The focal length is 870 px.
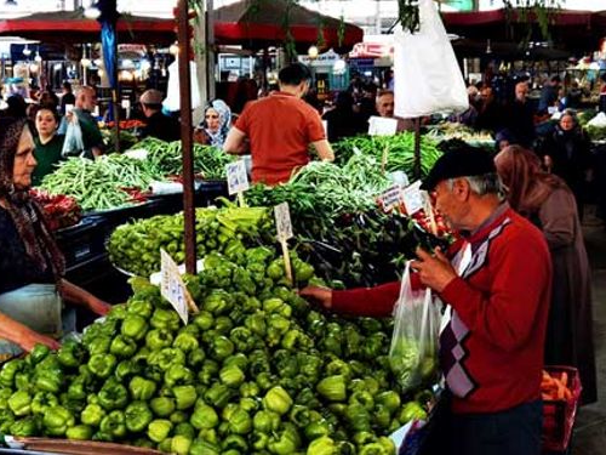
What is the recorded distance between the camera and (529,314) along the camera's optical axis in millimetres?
2682

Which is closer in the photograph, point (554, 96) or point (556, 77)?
point (554, 96)

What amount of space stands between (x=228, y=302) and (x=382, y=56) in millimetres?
15996

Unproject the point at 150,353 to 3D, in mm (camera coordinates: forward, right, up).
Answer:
(2476, -433, -359)

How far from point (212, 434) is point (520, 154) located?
3247 millimetres

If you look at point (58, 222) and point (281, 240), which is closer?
point (281, 240)

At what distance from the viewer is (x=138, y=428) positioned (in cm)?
225

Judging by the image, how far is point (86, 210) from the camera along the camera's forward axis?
6.17 metres

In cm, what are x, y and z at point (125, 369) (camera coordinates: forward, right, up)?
(240, -49, -39)

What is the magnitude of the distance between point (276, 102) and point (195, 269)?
3.25 meters

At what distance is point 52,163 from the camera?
7.27m

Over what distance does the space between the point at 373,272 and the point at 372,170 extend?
2.33m

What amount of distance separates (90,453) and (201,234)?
7.37 ft

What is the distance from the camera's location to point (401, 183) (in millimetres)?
6341

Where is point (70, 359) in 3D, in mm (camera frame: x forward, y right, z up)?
(2489, -665, -379)

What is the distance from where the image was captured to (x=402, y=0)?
3435mm

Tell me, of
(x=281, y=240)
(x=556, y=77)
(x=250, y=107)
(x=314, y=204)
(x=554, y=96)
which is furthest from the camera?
(x=556, y=77)

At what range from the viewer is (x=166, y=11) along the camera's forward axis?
17969mm

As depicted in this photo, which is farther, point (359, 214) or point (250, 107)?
point (250, 107)

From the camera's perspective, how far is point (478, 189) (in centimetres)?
279

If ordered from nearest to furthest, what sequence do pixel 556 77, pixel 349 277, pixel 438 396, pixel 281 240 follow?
pixel 438 396 < pixel 281 240 < pixel 349 277 < pixel 556 77

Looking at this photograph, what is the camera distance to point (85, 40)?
41.4 ft

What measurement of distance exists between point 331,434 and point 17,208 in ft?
5.61
